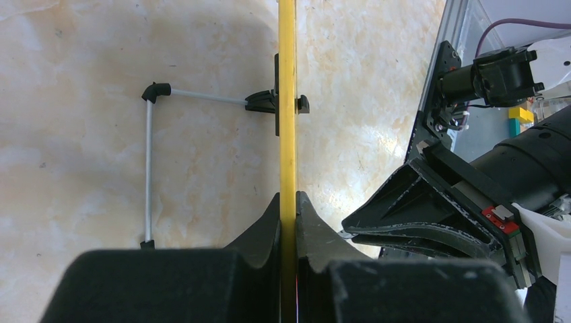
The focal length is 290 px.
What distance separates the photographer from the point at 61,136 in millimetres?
216

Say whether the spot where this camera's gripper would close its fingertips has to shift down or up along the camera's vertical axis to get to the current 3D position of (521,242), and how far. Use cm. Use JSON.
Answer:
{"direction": "down", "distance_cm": 2.7}

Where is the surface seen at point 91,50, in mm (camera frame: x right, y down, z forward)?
(-159, -89, 230)

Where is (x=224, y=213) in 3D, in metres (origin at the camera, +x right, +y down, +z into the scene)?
(-0.066, 0.052, 0.290)

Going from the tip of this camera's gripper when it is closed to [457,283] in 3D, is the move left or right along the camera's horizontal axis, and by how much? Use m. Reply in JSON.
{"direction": "right", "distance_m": 0.018}

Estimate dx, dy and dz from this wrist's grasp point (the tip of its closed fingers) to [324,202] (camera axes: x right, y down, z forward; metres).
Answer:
(0.043, 0.032, 0.220)

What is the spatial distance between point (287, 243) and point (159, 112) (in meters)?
0.220

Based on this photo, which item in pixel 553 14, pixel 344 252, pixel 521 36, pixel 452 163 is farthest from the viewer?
pixel 521 36

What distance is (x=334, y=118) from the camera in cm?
38.7

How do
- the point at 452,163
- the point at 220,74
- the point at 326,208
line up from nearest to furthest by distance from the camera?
the point at 452,163 → the point at 220,74 → the point at 326,208

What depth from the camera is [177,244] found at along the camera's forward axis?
0.262m

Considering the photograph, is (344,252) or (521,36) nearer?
(344,252)

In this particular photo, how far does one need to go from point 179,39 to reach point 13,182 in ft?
0.565

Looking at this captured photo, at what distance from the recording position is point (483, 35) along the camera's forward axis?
26.45 inches

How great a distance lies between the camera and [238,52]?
30.8 cm

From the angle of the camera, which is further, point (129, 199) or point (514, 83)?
point (514, 83)

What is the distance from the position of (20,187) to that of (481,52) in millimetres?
850

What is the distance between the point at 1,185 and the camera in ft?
0.644

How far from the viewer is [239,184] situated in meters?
0.301

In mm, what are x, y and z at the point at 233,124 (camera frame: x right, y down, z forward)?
(-59, -38, 300)

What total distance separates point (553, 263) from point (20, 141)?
339 millimetres

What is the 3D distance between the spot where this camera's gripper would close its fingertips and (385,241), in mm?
128

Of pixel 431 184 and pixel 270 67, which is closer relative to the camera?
pixel 431 184

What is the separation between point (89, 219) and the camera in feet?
0.734

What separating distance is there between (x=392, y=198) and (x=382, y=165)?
211mm

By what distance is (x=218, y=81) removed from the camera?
0.293 m

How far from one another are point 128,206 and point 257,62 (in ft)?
0.639
